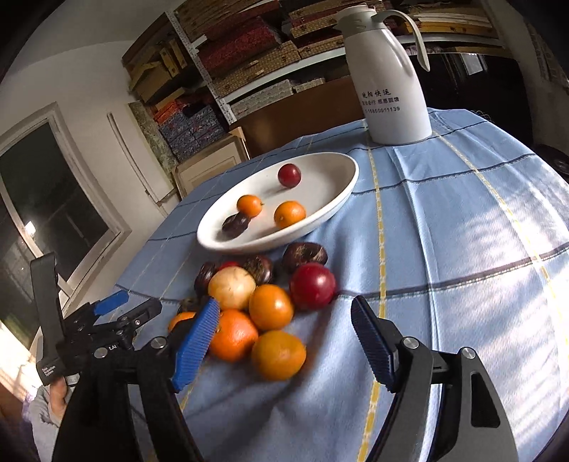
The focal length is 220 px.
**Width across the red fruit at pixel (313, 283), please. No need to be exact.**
About 37 mm

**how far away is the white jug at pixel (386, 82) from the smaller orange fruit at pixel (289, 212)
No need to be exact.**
About 305 mm

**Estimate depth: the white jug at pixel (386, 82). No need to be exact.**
About 280 mm

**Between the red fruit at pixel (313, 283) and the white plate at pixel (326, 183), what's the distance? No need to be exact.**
About 209 mm

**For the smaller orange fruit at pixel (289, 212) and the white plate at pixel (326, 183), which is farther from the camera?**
The white plate

